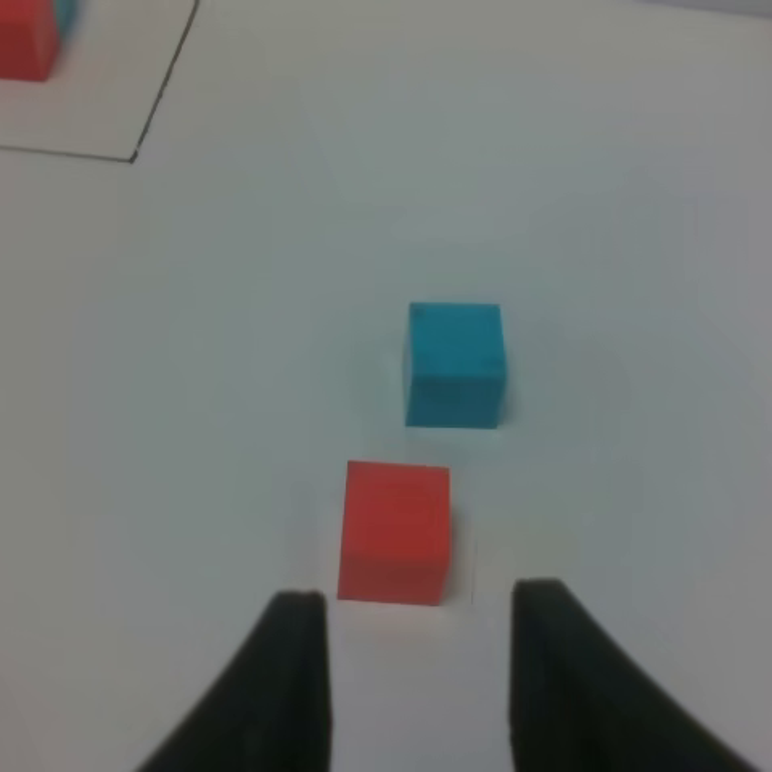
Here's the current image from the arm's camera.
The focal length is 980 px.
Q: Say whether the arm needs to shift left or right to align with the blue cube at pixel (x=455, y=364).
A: right
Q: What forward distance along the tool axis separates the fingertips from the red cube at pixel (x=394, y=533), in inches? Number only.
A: 8.4
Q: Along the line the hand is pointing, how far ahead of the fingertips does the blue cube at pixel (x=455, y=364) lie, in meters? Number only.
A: 0.282
